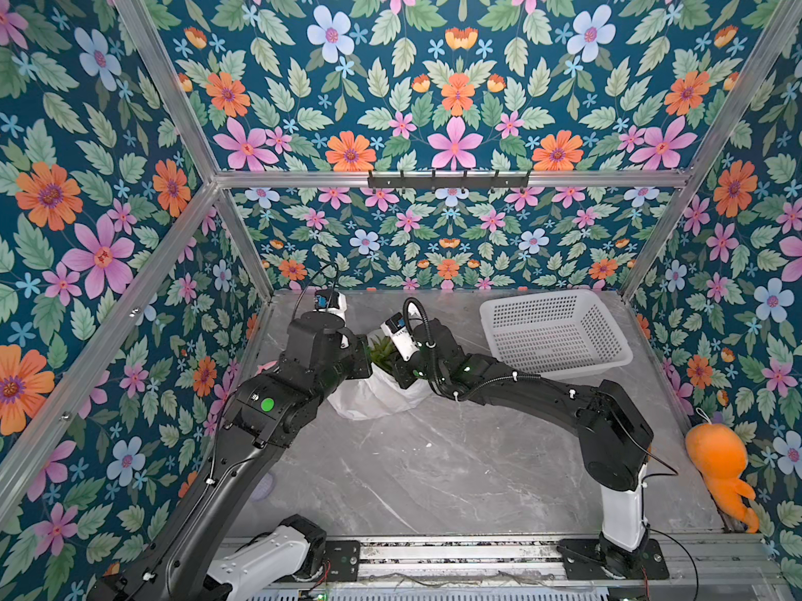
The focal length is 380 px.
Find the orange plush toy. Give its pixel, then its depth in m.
(717, 453), 0.822 m
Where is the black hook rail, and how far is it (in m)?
(497, 181), 0.931 m
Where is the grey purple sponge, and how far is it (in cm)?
(264, 488), 81.6 cm
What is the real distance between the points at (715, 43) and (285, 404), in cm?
102.9
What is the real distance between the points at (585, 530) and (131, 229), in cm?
109.2
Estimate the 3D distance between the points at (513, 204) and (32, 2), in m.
0.951
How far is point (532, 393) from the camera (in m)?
0.570
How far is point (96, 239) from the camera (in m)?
0.645
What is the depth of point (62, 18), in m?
0.586
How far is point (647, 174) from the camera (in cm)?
95.3
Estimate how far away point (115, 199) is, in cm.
68.1
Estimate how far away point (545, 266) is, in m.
1.191
